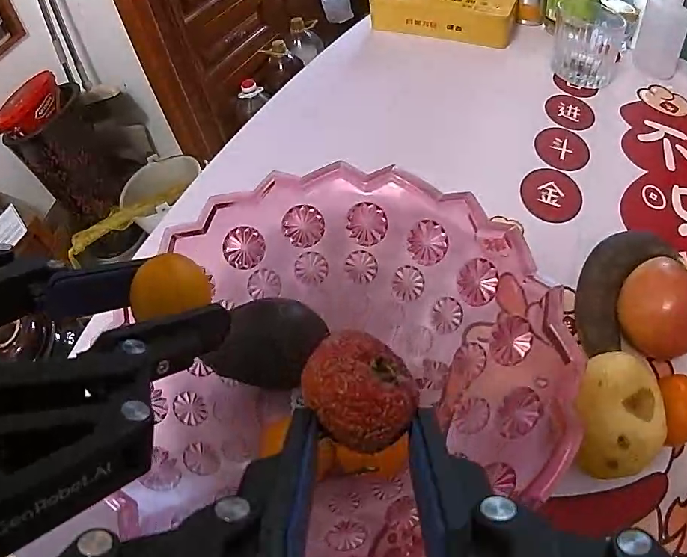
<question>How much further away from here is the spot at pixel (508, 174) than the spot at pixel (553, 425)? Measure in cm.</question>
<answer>17.7</answer>
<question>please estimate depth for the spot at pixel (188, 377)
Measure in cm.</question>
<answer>27.8</answer>
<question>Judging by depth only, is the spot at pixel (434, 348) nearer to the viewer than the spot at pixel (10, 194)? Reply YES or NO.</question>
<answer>YES</answer>
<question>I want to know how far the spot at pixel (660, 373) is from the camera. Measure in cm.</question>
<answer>26.1</answer>
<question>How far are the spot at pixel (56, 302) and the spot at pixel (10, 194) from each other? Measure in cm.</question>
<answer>142.6</answer>
